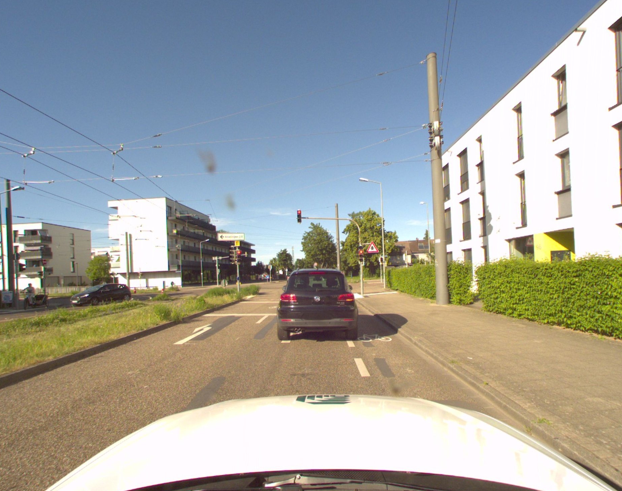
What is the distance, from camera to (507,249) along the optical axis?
49.1 feet

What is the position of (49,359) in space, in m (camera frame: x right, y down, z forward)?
(-4.53, 1.96, 5.62)

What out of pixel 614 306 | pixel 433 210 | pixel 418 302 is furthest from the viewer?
pixel 418 302

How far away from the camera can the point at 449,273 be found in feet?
42.0

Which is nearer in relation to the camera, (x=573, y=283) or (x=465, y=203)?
(x=573, y=283)

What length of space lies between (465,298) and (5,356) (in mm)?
13038

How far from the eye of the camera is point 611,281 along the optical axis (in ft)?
18.7

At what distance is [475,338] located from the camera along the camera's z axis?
6.30 metres

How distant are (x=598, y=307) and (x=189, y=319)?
36.3 ft

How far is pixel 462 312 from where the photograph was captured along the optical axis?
398 inches

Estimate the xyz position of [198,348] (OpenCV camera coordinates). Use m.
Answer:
(-2.34, 2.13, 6.69)

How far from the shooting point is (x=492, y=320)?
26.8 feet

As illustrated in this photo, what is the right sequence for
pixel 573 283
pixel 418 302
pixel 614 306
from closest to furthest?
pixel 614 306
pixel 573 283
pixel 418 302

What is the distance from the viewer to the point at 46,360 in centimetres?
561

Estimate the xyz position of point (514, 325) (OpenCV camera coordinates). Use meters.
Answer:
(4.82, 1.87, 7.48)

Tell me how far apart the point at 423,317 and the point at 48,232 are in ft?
252

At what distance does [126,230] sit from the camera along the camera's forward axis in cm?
6039

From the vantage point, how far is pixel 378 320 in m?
10.4

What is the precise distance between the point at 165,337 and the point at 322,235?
62.2 meters

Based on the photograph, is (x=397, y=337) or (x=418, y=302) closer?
(x=397, y=337)

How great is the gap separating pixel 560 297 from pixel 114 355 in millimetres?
9369

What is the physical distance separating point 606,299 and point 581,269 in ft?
2.36

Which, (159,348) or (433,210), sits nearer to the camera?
(159,348)
